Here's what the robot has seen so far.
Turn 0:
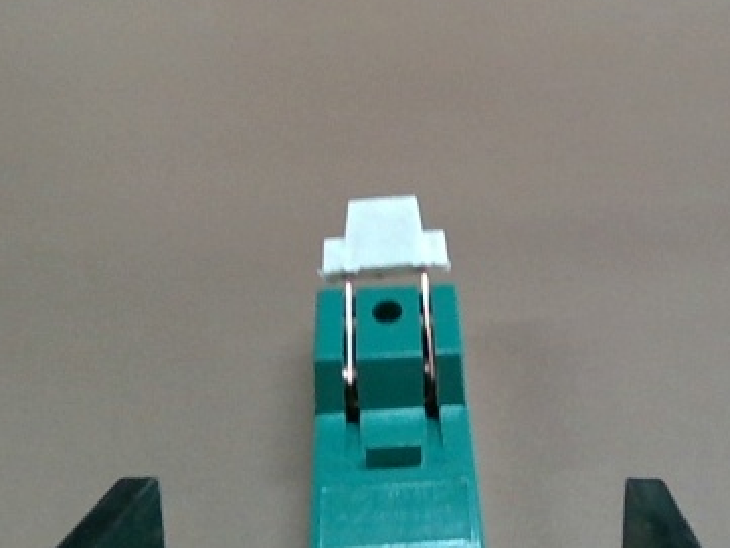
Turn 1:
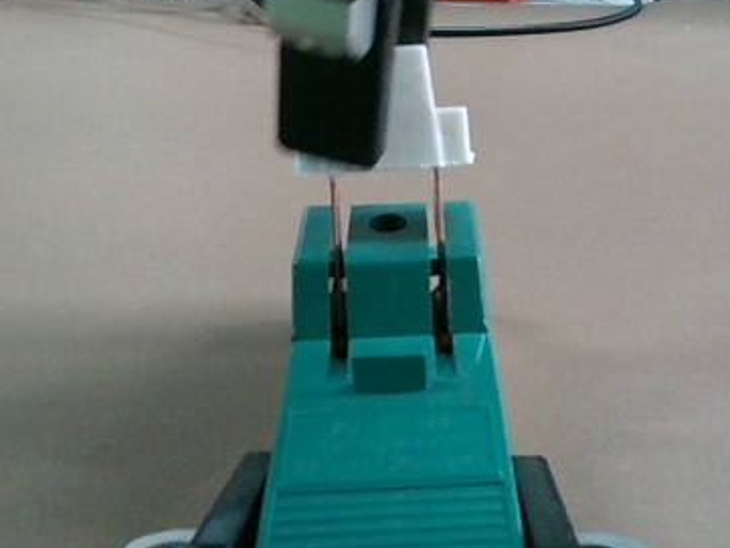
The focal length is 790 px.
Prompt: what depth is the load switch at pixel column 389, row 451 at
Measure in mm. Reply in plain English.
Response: Approximately 142 mm.

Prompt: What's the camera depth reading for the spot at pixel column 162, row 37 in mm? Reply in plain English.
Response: The depth is 492 mm.

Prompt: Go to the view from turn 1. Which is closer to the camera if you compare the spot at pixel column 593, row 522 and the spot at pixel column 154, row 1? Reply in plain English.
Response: The spot at pixel column 593, row 522 is nearer.

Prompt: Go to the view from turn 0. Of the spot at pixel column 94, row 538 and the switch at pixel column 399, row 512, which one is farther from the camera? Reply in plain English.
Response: The switch at pixel column 399, row 512.

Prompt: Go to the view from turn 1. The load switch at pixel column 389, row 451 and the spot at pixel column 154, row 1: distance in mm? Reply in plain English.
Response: That's roughly 513 mm.

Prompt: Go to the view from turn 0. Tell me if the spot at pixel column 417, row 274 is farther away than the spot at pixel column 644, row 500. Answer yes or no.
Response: yes

